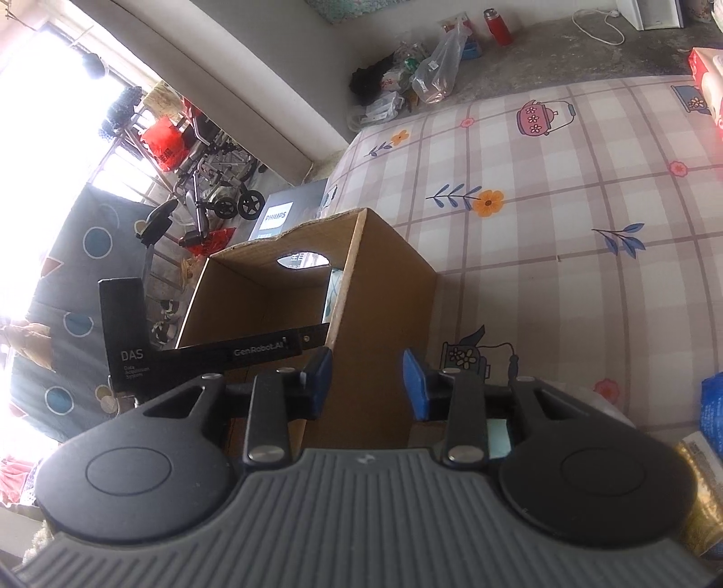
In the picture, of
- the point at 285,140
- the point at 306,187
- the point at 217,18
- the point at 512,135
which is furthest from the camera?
the point at 285,140

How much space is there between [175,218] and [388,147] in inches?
79.86

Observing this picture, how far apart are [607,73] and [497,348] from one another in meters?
1.205

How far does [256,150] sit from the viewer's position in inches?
59.23

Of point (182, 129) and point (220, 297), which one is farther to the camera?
point (182, 129)

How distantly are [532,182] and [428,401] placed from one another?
1.007 ft

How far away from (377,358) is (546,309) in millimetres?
149

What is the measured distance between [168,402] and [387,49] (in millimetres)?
1920

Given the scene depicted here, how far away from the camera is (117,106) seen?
1.460 m

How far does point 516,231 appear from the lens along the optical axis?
1.020 feet

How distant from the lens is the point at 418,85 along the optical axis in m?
1.318

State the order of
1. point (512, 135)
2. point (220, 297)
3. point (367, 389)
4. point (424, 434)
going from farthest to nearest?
point (220, 297) > point (512, 135) > point (424, 434) > point (367, 389)

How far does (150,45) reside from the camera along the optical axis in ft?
3.247

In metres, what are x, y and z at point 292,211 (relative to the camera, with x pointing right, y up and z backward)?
(-0.163, 0.134, -0.701)

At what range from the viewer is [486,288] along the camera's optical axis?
1.000 feet

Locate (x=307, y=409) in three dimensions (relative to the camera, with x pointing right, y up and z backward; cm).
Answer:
(-1.8, -4.0, -9.5)

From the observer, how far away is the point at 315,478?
5.0 centimetres

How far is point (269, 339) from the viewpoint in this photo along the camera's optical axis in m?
0.250

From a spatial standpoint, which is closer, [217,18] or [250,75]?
[217,18]

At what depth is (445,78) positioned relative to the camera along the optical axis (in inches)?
49.62

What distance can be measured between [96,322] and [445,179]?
2336 mm

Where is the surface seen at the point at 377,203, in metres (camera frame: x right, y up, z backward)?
(0.012, 0.098, -0.461)
